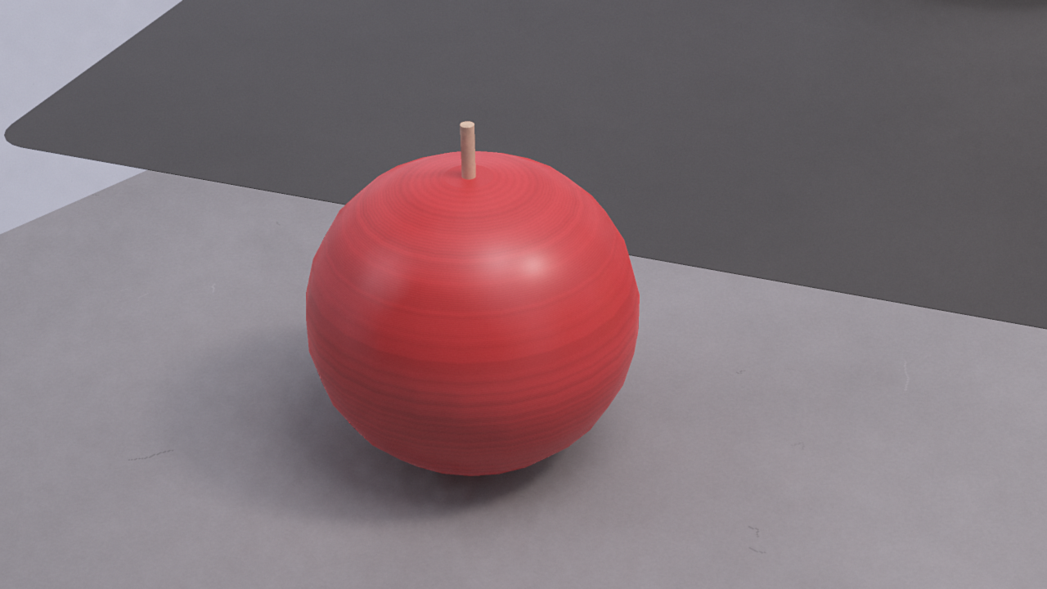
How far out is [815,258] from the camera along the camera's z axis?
0.384m

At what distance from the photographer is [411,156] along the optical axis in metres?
0.428

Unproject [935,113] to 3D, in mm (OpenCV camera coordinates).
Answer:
(109, -48, 446)

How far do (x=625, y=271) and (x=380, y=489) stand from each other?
0.062 meters

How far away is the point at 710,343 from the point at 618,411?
0.104 feet

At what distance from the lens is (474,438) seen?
0.960ft

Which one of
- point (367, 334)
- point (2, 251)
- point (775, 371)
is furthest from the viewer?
point (2, 251)

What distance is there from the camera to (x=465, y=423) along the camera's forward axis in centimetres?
29.0

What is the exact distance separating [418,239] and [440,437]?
3.5 centimetres

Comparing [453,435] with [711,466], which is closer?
[453,435]

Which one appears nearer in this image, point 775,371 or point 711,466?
point 711,466

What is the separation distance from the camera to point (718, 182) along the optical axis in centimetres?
41.5

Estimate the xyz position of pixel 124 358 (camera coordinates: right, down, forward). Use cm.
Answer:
(-8.3, 1.3, 35.3)

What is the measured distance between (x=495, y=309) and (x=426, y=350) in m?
0.014

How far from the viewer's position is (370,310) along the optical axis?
28.9 cm

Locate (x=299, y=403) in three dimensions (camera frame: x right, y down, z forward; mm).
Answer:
(-45, 22, 339)

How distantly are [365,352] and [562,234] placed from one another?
0.130 feet

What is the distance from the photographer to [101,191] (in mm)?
414

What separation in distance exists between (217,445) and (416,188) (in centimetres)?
6.9

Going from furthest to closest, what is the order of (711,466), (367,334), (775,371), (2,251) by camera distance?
1. (2,251)
2. (775,371)
3. (711,466)
4. (367,334)

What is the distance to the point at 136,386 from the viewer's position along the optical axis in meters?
0.344

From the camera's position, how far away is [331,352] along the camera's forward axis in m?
0.297
